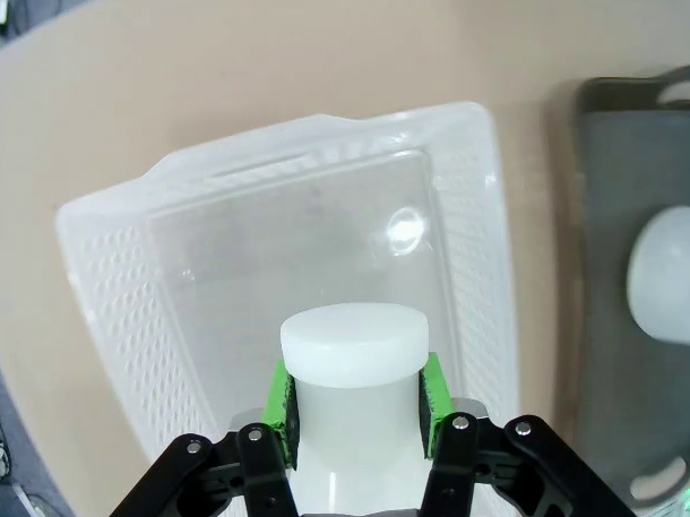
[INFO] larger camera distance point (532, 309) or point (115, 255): Point (532, 309)
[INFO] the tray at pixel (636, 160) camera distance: 23.5 cm
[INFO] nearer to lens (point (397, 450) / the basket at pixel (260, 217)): Point (397, 450)
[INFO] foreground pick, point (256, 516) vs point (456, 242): Point (256, 516)
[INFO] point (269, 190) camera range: 23.9 cm
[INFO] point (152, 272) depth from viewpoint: 24.4 cm
